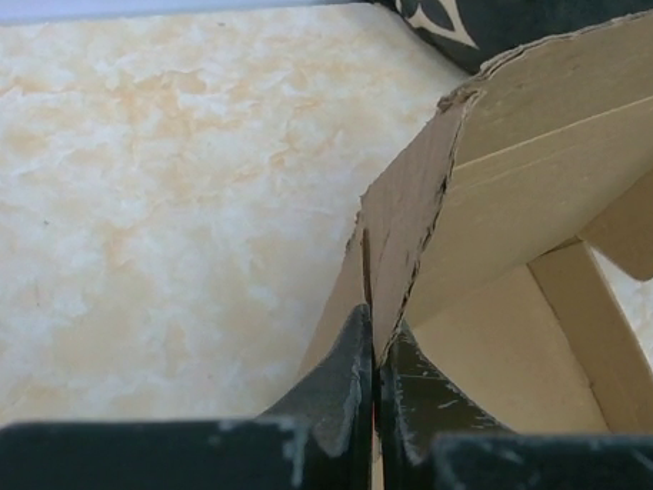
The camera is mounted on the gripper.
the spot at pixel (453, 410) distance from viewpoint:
8 cm.
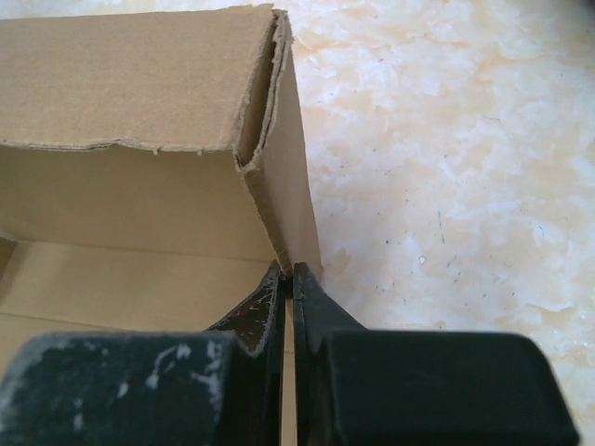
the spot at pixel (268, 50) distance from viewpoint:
10 cm.
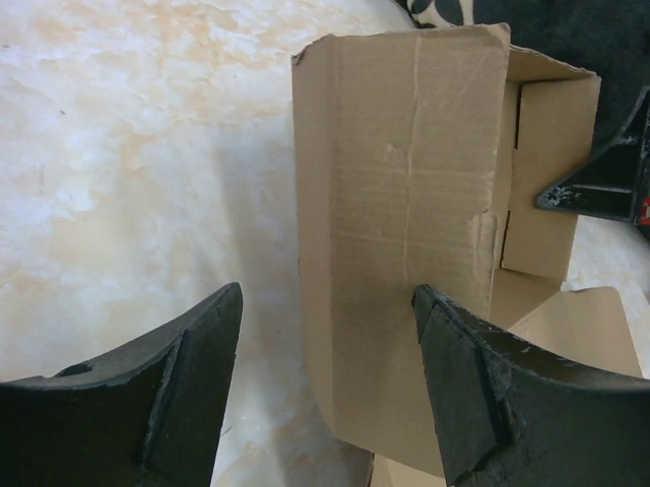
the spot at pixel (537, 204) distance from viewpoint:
36 cm.
